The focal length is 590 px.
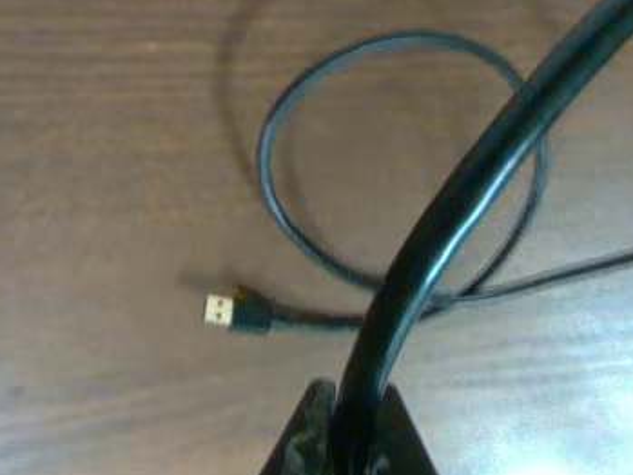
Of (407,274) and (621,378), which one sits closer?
(407,274)

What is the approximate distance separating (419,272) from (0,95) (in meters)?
0.244

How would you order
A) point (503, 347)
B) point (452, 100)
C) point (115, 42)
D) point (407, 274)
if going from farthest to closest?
point (503, 347) → point (452, 100) → point (115, 42) → point (407, 274)

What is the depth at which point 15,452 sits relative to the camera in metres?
0.294

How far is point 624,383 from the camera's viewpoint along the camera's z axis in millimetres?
335

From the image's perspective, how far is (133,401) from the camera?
297mm

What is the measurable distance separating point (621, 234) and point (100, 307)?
274 millimetres

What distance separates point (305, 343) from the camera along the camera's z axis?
30.3cm

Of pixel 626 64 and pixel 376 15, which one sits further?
pixel 626 64

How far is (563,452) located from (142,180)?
10.92 inches

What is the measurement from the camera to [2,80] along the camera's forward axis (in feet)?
0.853

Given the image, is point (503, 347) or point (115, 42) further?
point (503, 347)

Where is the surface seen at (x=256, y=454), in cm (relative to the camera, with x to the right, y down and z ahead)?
(-3.0, 11.1, 31.1)

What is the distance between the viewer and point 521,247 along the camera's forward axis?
309mm

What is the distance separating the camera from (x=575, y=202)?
12.12 inches

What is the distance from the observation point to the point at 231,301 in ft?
0.959

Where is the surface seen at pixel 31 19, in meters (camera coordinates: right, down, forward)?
(-0.122, -0.094, 0.256)

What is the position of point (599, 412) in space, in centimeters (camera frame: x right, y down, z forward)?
(16.6, 10.3, 33.7)

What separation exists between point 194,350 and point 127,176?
90mm

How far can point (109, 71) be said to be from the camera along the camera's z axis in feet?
0.869

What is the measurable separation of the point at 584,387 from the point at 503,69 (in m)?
0.187

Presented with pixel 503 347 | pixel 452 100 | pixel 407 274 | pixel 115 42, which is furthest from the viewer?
pixel 503 347

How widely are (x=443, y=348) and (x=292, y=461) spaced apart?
0.257 m
